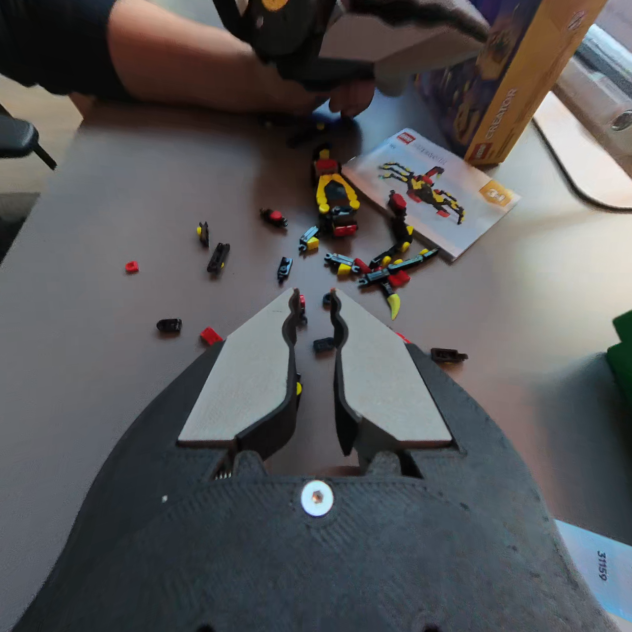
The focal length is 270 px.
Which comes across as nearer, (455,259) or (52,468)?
(52,468)

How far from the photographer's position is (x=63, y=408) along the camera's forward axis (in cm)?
15.5

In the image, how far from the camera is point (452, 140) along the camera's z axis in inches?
10.41

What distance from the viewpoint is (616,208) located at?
0.23m

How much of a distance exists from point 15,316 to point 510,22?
1.298 feet

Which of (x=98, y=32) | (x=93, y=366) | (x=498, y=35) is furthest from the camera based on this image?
(x=98, y=32)

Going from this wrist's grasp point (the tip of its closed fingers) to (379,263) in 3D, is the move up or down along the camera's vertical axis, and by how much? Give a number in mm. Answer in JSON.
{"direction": "up", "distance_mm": 25}

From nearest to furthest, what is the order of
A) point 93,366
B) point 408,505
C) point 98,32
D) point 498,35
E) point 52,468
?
point 408,505, point 52,468, point 93,366, point 498,35, point 98,32

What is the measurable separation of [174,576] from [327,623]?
24mm

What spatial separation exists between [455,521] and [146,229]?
258 millimetres

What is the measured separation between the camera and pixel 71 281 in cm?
19.3

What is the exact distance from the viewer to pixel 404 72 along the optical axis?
0.18m

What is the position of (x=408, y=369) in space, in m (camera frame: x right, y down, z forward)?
(0.029, 0.017, 0.084)

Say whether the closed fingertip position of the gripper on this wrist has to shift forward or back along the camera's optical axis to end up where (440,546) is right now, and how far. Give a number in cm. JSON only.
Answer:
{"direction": "back", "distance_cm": 10.9}

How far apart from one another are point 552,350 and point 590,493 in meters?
0.08

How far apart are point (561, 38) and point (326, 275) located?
0.22 metres

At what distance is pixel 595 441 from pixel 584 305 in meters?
0.10

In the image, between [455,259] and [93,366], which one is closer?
[93,366]

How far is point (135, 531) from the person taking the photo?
0.05m

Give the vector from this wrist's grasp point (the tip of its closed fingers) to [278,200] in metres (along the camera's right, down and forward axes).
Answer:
(-0.033, -0.088, 0.081)

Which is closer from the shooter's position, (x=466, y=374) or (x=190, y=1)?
(x=466, y=374)

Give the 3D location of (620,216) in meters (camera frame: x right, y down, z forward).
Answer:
(0.265, -0.087, 0.231)

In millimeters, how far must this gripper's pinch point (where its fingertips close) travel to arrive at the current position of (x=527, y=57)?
226

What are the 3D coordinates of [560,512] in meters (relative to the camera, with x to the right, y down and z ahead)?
(0.126, 0.102, 0.137)

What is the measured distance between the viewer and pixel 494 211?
0.752 feet

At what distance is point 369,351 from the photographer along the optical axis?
0.09 m

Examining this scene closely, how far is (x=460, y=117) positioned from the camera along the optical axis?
24.8 cm
